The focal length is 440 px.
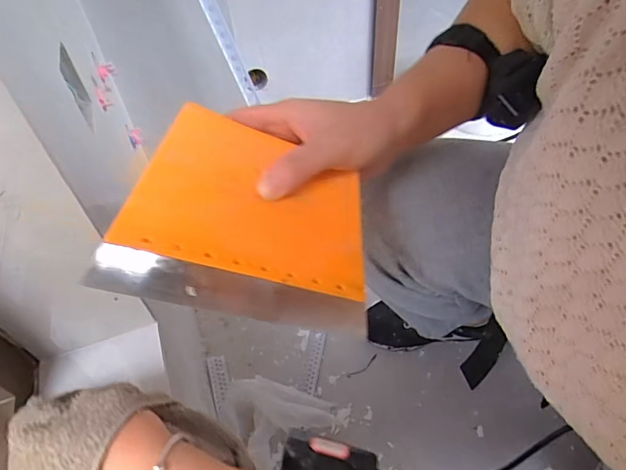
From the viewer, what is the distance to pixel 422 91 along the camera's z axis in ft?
1.057

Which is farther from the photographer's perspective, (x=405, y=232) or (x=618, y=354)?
(x=405, y=232)

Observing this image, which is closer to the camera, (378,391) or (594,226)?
(594,226)

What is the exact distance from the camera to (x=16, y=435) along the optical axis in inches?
12.77

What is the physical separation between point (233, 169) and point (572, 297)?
0.236 metres

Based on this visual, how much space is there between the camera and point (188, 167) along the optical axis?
26.4cm

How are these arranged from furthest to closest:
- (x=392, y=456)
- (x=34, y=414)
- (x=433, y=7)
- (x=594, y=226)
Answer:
(x=433, y=7), (x=392, y=456), (x=34, y=414), (x=594, y=226)

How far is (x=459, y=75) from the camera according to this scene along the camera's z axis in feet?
1.089

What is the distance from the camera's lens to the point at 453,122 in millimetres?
362

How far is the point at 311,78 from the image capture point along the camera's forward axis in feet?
3.857

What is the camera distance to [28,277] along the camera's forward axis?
35.8cm

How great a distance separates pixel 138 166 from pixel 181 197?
0.753 meters

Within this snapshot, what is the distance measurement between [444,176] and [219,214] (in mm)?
220

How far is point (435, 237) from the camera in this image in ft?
1.296

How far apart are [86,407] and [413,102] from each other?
0.326 meters

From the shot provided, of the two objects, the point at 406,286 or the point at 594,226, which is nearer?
the point at 594,226

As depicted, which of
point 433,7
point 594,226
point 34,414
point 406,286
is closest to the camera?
point 594,226

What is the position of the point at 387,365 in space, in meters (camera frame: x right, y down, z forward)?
(0.122, 0.214, 0.724)

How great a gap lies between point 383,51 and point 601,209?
1049mm

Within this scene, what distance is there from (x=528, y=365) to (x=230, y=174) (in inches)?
10.48

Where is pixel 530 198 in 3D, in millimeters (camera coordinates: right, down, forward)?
(144, -24, 293)

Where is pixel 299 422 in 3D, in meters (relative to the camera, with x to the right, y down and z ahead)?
(-0.020, 0.273, 0.643)

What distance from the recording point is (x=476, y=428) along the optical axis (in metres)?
0.653
